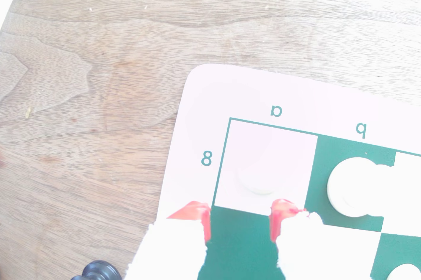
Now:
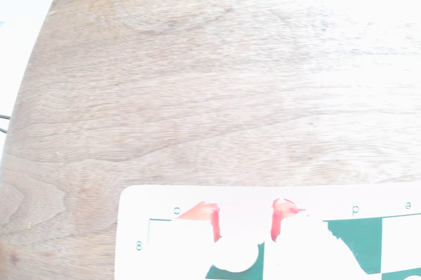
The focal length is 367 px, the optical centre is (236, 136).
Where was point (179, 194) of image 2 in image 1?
[280, 87]
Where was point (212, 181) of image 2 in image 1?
[330, 78]
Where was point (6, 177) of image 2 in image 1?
[5, 44]
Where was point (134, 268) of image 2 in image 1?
[190, 192]
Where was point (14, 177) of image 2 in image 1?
[17, 44]
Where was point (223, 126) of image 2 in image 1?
[349, 9]
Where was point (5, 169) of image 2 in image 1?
[7, 34]
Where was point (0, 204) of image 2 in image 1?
out of view
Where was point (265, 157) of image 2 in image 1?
[399, 63]
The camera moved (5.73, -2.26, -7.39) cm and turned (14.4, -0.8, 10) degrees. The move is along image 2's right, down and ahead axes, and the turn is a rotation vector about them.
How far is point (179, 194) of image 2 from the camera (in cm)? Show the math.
Same point in image 1: (280, 87)
Lens distortion: small
Without the rotation = (280, 87) rotated by (-14.4, 0.8, -10) degrees = (284, 172)
Disparity in x = 284 − 179 = 105 px
Pixels from centre = 284 − 236 = 48 px
Depth = (focal length × move right − pixels from centre × move ahead) ÷ disparity = (367 × 5.73 − 48 × (-7.39)) ÷ 105 = (2102.91 − (-354.72)) ÷ 105 = 2457.63 ÷ 105 = 23.4 cm
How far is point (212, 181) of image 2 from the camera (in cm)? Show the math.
Same point in image 1: (330, 78)
Lens distortion: small
Without the rotation = (330, 78) rotated by (-14.4, 0.8, -10) degrees = (331, 155)
Disparity in x = 331 − 212 = 119 px
Pixels from centre = 331 − 236 = 95 px
Depth = (focal length × move right − pixels from centre × move ahead) ÷ disparity = (367 × 5.73 − 95 × (-7.39)) ÷ 119 = (2102.91 − (-702.05)) ÷ 119 = 2804.96 ÷ 119 = 23.6 cm
